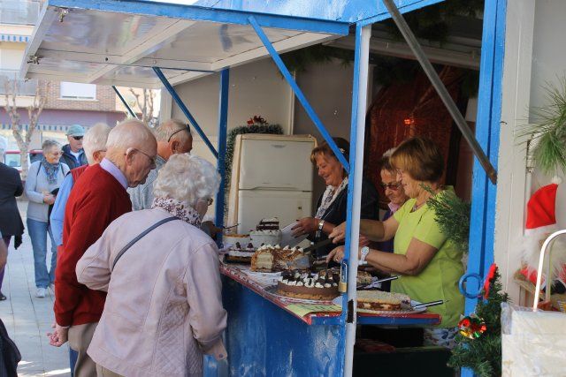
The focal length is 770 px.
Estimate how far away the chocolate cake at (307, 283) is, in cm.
375.8
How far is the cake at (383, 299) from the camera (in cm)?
367.0
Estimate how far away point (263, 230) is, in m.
5.430
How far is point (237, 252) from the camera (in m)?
5.055
